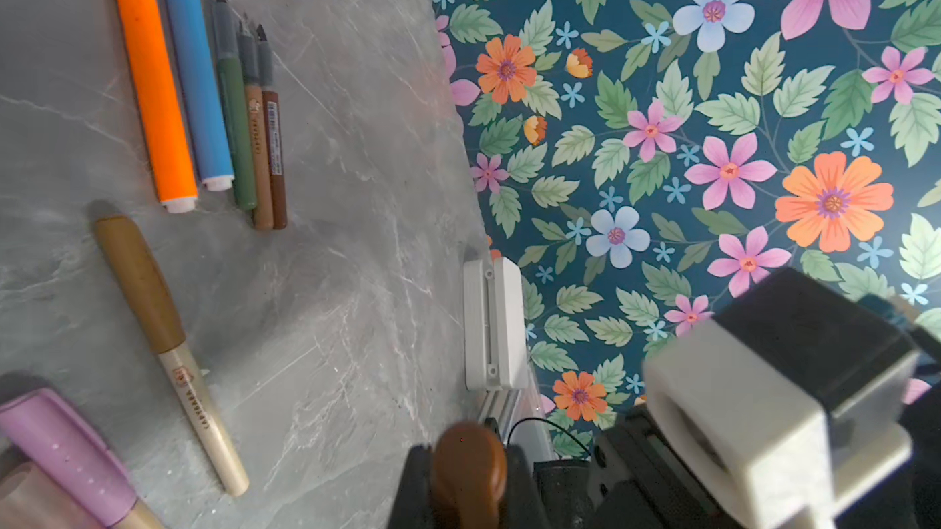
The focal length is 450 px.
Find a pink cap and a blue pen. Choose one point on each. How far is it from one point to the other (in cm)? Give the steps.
Pink cap: at (37, 419), depth ≈ 15.0 cm
Blue pen: at (205, 119), depth ≈ 22.9 cm
Gap across the image ≈ 11.1 cm
Depth gap = 22.9 - 15.0 = 7.9 cm
Distance = sqrt(gap across the image^2 + depth gap^2) = sqrt(11.1^2 + 7.9^2) = 13.6 cm
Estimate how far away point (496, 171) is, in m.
0.695
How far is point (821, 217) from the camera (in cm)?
57.3
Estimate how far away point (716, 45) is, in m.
0.562
